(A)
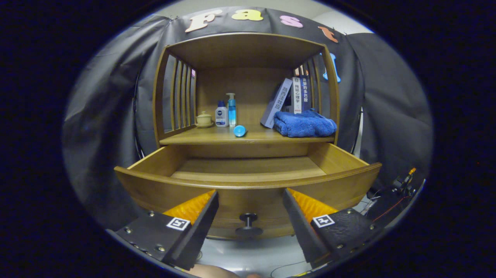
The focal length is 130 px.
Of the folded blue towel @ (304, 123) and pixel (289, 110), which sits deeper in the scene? Pixel (289, 110)
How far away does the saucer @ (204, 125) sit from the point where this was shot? About 56.0 cm
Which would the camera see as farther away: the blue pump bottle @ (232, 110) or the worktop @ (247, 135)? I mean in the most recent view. The blue pump bottle
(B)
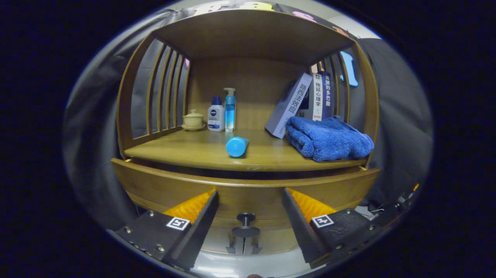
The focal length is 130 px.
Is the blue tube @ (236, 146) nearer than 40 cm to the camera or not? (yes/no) Yes
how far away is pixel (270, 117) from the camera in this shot About 50.8 cm
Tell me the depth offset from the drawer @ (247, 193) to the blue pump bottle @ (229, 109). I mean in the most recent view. About 28.6 cm
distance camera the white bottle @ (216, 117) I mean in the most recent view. About 42.2 cm
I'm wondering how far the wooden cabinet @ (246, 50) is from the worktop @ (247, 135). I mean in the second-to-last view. About 40.2 cm
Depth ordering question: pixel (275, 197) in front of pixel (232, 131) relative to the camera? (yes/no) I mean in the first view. Yes
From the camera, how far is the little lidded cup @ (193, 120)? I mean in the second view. About 41.0 cm
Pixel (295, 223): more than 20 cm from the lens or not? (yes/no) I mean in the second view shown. No
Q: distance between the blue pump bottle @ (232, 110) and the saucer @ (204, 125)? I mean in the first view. About 15.3 cm
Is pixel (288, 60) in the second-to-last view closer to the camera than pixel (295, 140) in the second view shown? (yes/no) No
